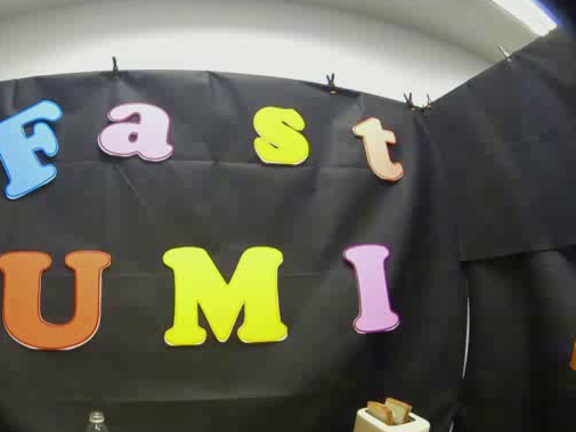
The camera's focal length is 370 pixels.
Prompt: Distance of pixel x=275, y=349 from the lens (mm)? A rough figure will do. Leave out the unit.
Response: 983

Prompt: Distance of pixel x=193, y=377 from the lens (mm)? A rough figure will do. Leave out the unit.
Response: 868

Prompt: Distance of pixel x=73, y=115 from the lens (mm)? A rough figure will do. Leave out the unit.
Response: 991

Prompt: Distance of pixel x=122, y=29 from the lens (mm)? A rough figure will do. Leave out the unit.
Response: 1577

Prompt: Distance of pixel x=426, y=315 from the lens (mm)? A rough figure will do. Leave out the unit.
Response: 1195

